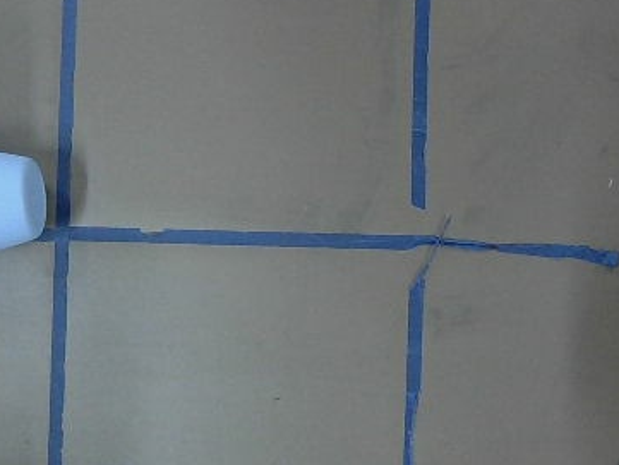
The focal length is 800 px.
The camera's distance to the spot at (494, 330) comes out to 0.543 m.
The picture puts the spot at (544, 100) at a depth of 0.538 m.
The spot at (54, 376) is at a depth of 0.554 m.
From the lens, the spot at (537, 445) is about 0.544 m away.
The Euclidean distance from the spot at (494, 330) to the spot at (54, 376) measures 0.303 m.
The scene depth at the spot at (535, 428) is 0.544 m.
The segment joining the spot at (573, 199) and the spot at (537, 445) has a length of 0.167 m.
